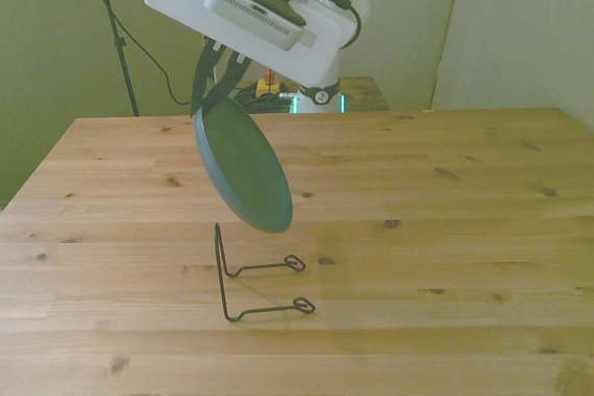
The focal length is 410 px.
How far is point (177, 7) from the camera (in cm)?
39.5
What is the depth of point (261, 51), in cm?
41.9
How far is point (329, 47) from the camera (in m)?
0.416
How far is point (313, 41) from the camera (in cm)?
41.5
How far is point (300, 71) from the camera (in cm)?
43.1
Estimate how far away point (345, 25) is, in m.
0.418
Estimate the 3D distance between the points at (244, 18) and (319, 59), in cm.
8.6
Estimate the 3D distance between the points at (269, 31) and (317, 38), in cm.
4.9
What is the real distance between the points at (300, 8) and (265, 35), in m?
0.042
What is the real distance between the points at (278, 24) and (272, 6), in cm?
1.8
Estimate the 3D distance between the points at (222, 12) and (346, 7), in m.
0.122
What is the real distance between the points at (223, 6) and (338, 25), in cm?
11.4
